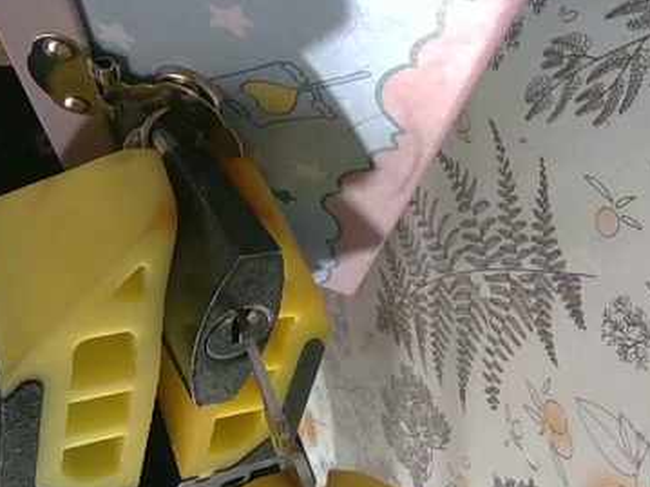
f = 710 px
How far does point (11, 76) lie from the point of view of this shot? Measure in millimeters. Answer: Roughly 184 millimetres.
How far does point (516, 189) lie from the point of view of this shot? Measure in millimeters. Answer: Roughly 218 millimetres.
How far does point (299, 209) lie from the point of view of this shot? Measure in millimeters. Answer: Roughly 133 millimetres.
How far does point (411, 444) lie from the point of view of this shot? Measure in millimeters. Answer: Roughly 325 millimetres.
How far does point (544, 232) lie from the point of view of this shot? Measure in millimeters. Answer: Roughly 208 millimetres.
